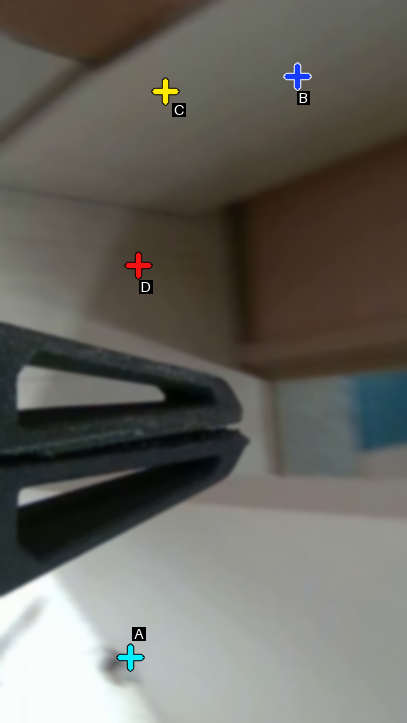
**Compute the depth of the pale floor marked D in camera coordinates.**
107.2 cm

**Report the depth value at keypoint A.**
92.4 cm

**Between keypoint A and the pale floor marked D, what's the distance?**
58.8 cm

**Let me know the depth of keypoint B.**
73.1 cm

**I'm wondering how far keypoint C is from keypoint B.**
14.5 cm

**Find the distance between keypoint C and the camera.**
73.2 cm

